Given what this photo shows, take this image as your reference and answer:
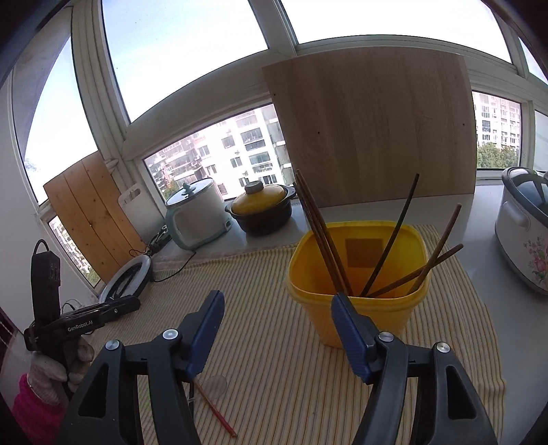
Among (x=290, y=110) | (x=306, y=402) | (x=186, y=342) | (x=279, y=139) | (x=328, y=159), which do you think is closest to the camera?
(x=186, y=342)

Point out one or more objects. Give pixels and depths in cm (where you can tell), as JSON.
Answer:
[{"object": "floral rice cooker", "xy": [524, 229]}, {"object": "red chopstick", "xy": [215, 410], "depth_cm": 21.5}, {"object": "clear spoon", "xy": [215, 385]}]

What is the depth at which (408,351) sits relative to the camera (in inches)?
2.43

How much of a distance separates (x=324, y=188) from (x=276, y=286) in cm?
30.1

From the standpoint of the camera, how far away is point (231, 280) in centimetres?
43.9

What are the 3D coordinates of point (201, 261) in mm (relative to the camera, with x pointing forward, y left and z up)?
(533, 195, -61)

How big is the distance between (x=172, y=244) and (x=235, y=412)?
60.0cm

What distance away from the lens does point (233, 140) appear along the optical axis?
62.4cm

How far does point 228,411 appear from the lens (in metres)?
0.215

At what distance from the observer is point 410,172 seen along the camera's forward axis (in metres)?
0.450

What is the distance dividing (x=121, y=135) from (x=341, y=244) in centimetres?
86.6

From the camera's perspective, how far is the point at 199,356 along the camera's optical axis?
2.87 inches

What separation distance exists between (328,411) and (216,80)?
0.738 meters

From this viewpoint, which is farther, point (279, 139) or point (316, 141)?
point (279, 139)

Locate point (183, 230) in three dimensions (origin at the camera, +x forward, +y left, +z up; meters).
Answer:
(0.547, 0.258, 0.020)

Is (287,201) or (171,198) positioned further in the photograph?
(171,198)

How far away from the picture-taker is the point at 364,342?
0.071 metres

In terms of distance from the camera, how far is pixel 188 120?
0.535 meters
